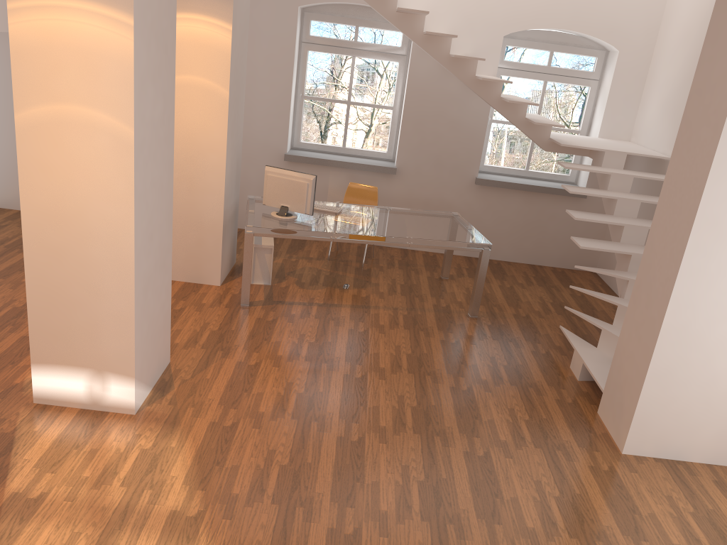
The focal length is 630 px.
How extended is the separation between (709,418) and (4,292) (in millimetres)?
5461

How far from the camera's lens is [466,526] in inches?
131

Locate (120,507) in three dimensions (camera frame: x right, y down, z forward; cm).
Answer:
(-123, 118, 317)

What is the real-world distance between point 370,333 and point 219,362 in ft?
4.50

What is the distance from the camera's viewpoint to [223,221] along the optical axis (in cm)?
580

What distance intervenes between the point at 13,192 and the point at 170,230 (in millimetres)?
4291

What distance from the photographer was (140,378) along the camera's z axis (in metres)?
3.93

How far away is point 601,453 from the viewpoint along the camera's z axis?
13.6ft

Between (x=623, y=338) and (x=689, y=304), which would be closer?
(x=689, y=304)

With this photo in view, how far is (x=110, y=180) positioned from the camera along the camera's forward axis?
3416 mm

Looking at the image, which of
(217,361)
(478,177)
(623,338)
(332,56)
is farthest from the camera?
(332,56)

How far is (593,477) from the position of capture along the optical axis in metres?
3.88

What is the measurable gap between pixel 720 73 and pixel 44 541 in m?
4.25

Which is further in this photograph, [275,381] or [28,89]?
[275,381]

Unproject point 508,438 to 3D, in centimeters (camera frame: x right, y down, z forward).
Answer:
(96, 110, 417)

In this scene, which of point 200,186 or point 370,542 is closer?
point 370,542

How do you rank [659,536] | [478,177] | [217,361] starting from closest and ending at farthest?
[659,536] < [217,361] < [478,177]

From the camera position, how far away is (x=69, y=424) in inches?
148

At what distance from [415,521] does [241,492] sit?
37.0 inches

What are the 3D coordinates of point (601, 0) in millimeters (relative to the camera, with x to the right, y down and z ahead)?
(2588, -2959, 6842)

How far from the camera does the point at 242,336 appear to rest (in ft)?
16.7

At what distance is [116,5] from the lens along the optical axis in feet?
10.2

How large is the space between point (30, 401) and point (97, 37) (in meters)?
2.25
